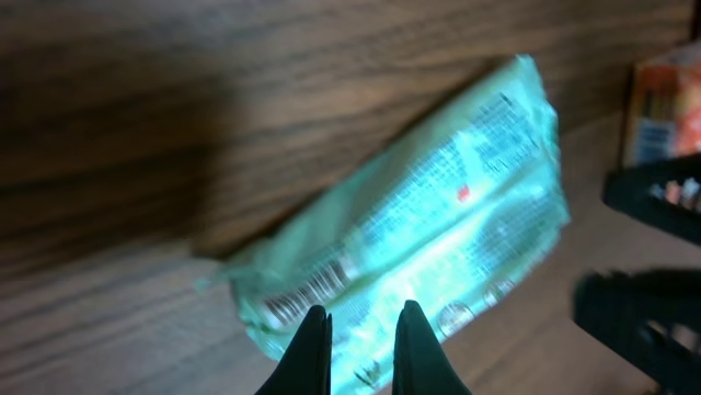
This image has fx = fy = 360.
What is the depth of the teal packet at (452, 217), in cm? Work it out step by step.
True size: about 12.3 cm
Endpoints: (264, 352), (555, 144)
Size in the image = sqrt((555 - 264)^2 + (352 - 144)^2) = 358 px
Distance = focal length * true size / size in the image = 360 * 12.3 / 358 = 12.4 cm
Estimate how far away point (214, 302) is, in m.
0.111
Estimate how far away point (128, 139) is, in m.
0.087
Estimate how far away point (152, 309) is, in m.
0.103
